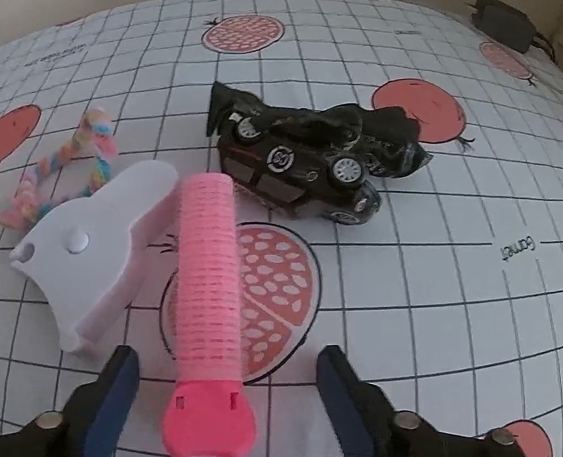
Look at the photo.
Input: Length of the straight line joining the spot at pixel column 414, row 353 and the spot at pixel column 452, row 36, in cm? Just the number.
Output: 30.9
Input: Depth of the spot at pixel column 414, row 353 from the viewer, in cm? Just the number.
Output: 13.2
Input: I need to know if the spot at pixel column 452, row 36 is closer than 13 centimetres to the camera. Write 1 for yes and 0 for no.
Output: 0
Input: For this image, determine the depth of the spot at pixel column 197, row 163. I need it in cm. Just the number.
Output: 17.7
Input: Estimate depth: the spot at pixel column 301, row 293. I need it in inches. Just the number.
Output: 5.6
